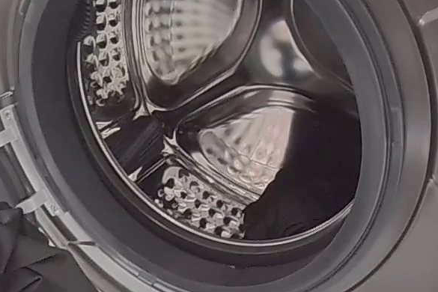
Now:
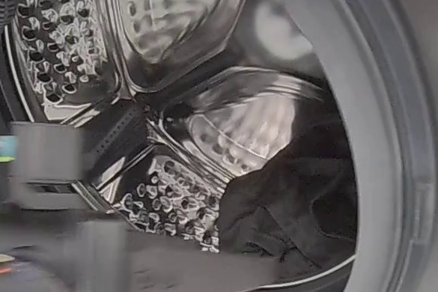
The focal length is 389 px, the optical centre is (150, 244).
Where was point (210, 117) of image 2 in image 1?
[217, 132]
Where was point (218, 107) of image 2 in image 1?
[224, 122]
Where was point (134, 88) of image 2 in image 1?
[152, 107]
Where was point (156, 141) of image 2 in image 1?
[169, 153]
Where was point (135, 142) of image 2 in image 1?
[152, 154]
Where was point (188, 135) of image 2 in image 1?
[197, 148]
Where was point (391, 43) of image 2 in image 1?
[373, 38]
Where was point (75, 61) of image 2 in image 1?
[104, 81]
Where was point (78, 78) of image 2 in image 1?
[105, 95]
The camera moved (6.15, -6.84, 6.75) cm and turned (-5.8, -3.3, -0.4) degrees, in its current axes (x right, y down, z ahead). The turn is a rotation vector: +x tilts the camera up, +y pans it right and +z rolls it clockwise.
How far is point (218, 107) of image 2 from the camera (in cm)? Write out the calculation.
Same point in image 1: (224, 122)
Lens distortion: too large to triangulate
Depth ≈ 46.8 cm
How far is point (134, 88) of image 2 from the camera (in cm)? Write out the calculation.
Same point in image 1: (152, 107)
Lens distortion: too large to triangulate
Depth ≈ 53.5 cm
